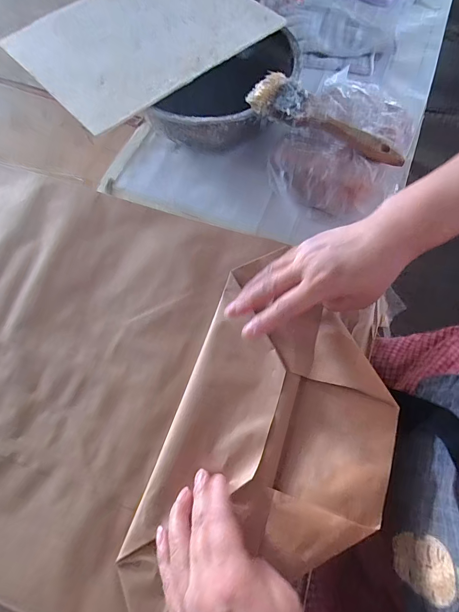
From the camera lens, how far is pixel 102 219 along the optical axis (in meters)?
0.403

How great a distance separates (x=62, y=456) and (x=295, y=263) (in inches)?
10.09

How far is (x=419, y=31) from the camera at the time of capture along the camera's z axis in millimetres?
537

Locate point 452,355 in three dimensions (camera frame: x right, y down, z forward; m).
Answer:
(0.246, 0.053, 0.377)

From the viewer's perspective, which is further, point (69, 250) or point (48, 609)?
point (69, 250)

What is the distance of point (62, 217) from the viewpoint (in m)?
0.408

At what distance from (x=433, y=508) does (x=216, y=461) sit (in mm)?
171

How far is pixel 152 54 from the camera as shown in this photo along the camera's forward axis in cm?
40.8

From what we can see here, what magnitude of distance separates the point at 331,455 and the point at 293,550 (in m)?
0.072

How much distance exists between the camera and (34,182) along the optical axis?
434mm

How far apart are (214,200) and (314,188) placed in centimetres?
12.1

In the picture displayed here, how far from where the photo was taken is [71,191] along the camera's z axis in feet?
1.383

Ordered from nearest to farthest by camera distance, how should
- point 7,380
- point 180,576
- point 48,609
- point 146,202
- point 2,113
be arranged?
point 180,576
point 48,609
point 7,380
point 146,202
point 2,113

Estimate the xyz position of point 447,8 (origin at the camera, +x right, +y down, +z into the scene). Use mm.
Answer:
(364, -497, 544)

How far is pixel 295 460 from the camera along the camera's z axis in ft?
0.967

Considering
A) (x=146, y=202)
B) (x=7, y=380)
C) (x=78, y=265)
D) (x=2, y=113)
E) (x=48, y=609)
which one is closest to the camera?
(x=48, y=609)

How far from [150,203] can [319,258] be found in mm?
238

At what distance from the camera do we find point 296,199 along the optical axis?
1.327 ft

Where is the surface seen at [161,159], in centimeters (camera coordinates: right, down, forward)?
(-8.7, -19.0, 45.7)

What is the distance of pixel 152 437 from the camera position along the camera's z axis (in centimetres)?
31.9

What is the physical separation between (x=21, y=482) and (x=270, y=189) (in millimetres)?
373

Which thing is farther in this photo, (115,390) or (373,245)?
(115,390)

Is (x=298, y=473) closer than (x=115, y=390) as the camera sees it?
Yes
